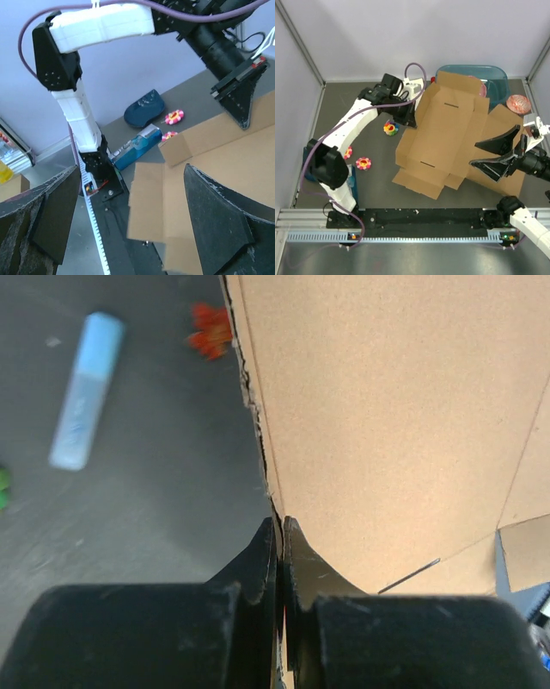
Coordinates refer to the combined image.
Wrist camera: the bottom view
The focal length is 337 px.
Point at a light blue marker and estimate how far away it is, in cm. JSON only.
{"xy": [84, 404], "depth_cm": 26.0}
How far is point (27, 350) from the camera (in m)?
0.238
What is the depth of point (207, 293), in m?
0.282
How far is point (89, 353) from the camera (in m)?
0.247
